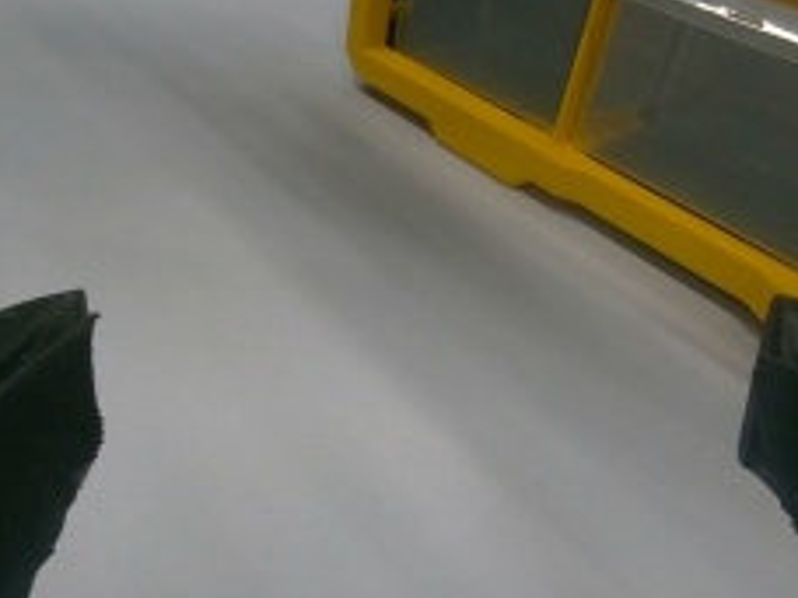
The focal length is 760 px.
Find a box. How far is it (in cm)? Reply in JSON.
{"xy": [761, 103], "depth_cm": 25.6}
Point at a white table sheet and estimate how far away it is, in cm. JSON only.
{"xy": [421, 508], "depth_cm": 20.0}
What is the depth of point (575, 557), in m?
0.192
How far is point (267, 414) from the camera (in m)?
0.221
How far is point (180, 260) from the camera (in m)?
0.276
